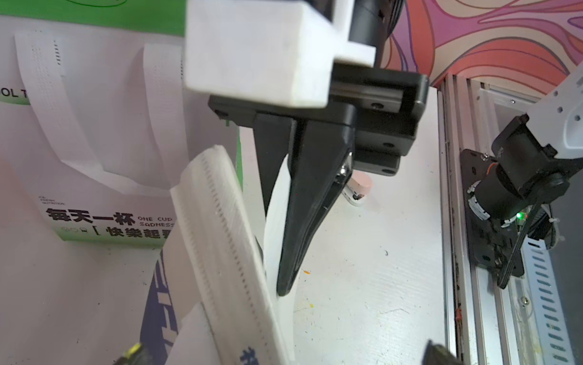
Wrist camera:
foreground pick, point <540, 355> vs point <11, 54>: point <11, 54>
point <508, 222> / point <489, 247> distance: 51 millimetres
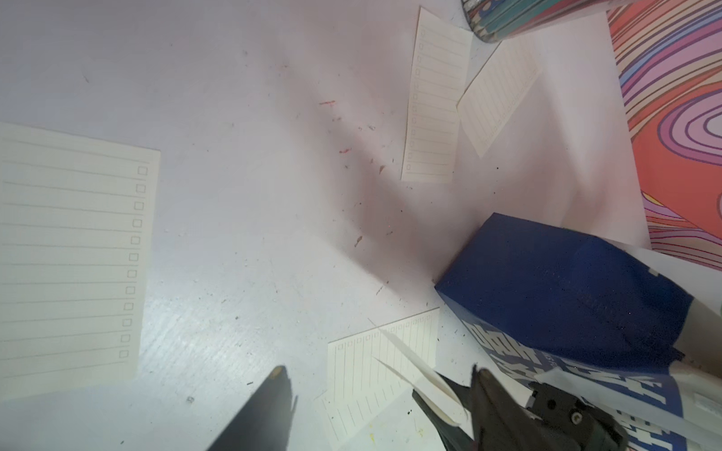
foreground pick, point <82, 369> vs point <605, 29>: point <82, 369>
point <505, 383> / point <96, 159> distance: 541 millimetres
